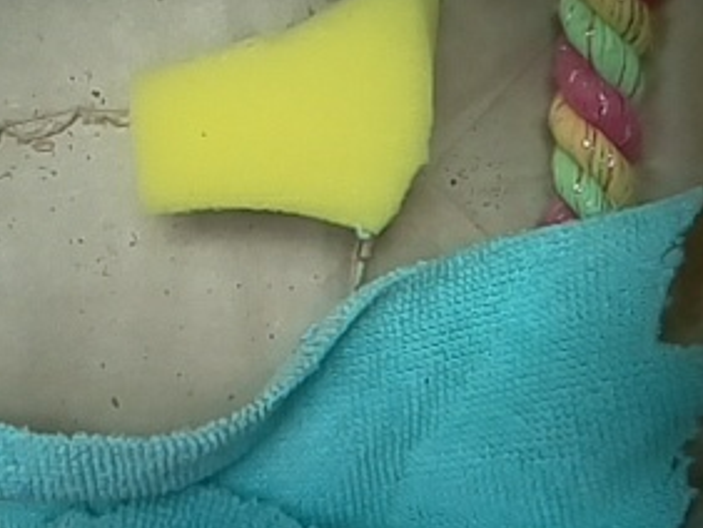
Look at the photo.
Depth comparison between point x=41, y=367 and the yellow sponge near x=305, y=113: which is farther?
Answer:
Point x=41, y=367
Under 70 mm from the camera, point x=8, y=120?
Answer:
No
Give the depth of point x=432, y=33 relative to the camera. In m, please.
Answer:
Approx. 0.152 m
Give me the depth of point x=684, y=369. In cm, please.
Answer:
Approx. 16.3 cm
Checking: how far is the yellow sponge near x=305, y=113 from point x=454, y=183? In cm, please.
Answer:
Approx. 5.1 cm
